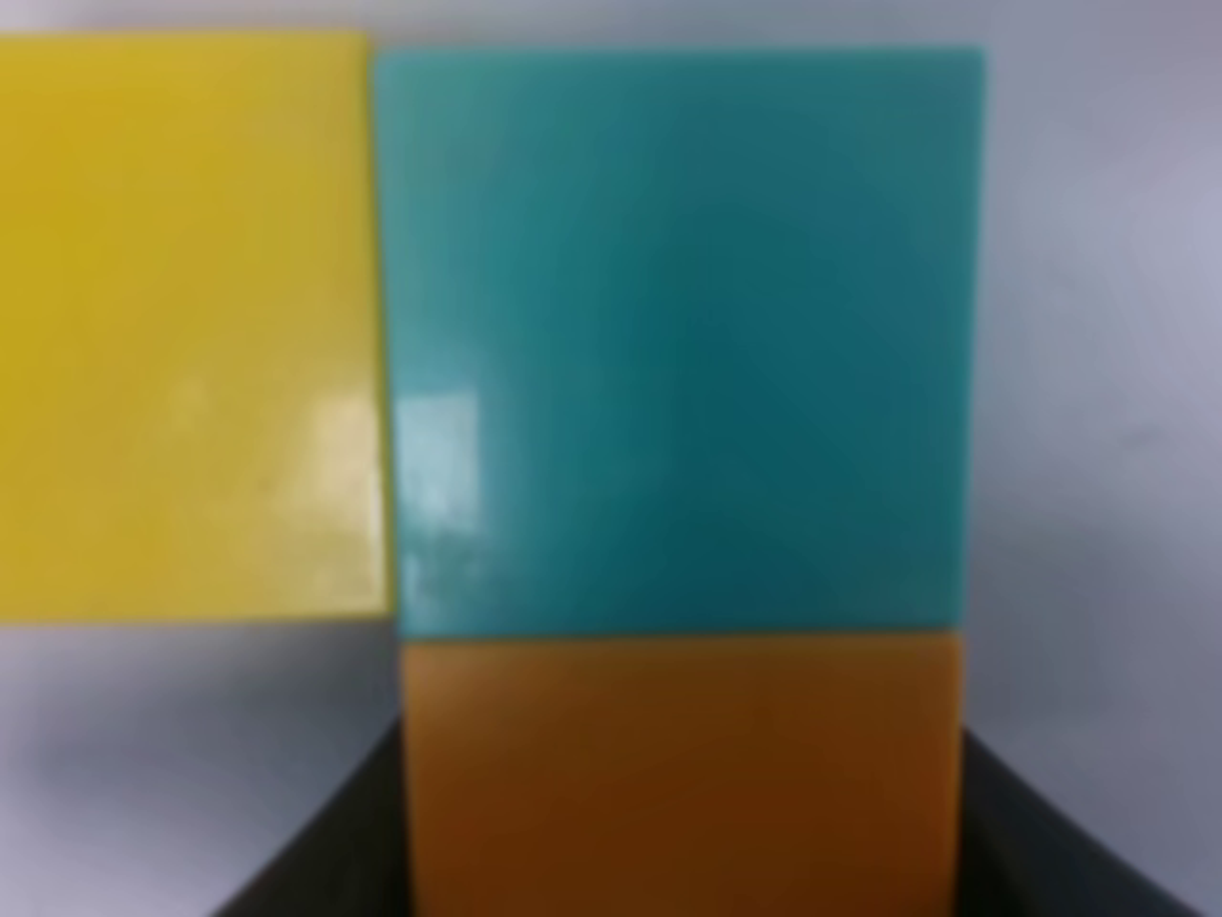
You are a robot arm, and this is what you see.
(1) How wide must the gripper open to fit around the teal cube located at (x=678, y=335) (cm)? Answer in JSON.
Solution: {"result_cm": 4}
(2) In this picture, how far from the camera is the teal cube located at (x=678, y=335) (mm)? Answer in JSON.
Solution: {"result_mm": 88}
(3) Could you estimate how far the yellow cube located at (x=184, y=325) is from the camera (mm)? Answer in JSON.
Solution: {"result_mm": 89}
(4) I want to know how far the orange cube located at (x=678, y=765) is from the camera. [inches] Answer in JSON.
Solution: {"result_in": 4}
